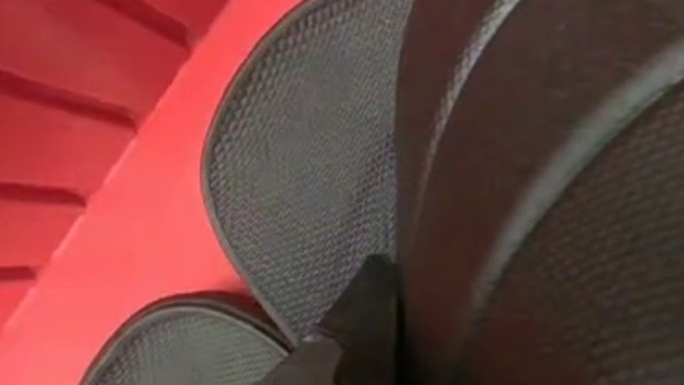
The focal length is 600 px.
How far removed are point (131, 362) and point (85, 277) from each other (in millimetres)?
48

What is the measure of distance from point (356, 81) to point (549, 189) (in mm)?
77

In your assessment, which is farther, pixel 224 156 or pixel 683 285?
pixel 224 156

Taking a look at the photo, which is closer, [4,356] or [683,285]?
[683,285]

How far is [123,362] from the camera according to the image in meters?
0.17

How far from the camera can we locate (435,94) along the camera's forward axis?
0.286 ft

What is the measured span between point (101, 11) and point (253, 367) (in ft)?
0.33

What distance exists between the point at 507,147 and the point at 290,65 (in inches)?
2.96

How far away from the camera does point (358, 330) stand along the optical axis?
74 mm

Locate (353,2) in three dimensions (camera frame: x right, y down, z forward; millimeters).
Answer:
(2, -42, 131)

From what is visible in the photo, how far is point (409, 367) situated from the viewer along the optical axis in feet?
0.27

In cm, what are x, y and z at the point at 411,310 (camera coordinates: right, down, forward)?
(1.0, 1.7, 8.4)

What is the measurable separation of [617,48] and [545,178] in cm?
1.6

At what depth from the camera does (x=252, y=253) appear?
0.445 ft

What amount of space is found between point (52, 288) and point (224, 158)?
0.366 feet

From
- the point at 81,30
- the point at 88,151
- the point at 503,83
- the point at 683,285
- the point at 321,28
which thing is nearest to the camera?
the point at 683,285

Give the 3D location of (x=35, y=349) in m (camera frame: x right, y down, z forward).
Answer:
(-0.107, 0.055, 0.210)

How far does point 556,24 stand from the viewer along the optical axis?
71 millimetres

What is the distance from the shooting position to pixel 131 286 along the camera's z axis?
0.653ft

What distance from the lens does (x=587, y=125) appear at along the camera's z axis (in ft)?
0.20

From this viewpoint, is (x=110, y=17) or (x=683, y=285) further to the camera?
(x=110, y=17)

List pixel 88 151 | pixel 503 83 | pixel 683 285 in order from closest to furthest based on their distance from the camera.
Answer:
1. pixel 683 285
2. pixel 503 83
3. pixel 88 151

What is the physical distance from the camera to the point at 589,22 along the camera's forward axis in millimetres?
67
